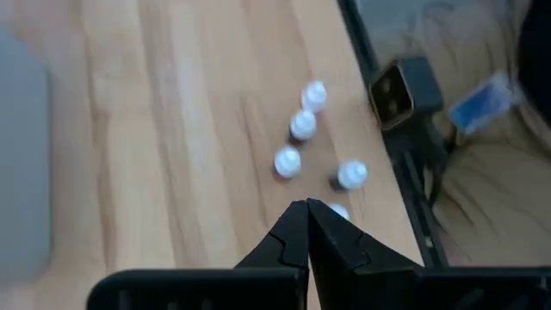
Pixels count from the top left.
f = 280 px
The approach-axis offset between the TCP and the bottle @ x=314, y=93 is 11cm.
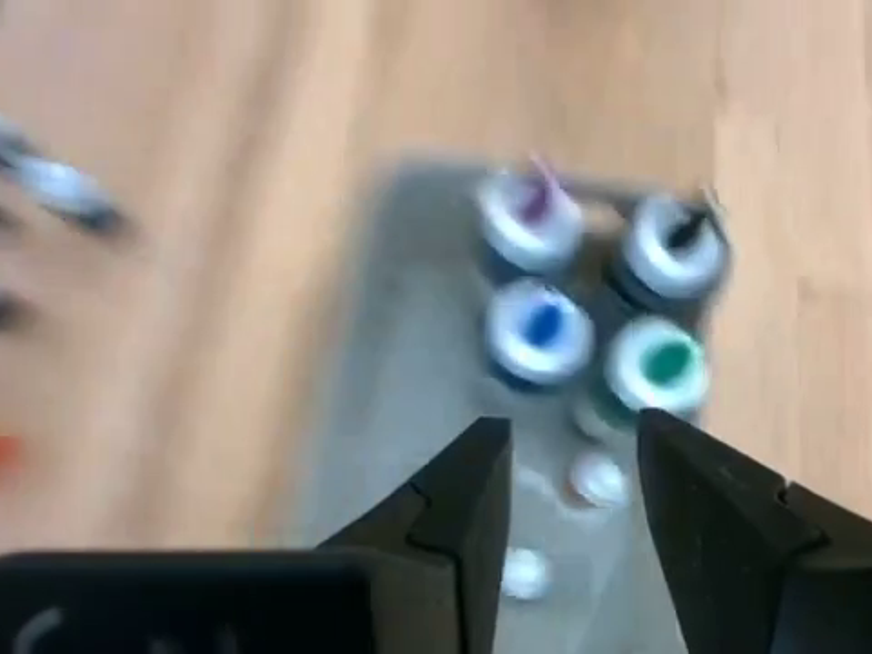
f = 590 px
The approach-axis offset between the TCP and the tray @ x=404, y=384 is 15cm.
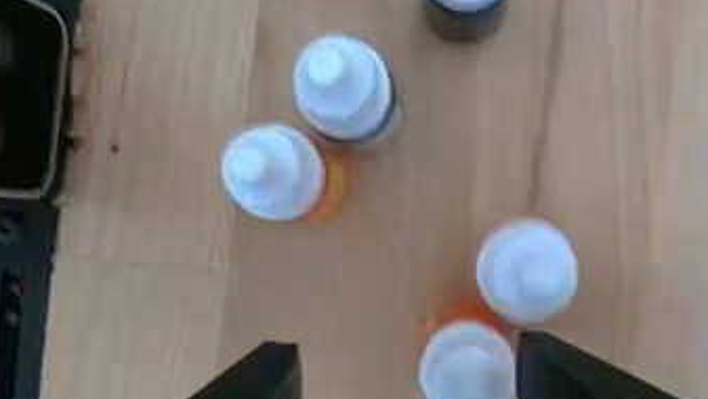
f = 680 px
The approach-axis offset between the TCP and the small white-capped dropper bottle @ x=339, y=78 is 2cm.
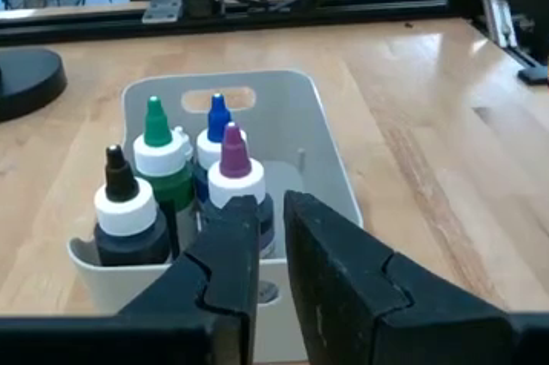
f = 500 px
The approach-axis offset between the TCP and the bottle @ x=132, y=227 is 11cm.
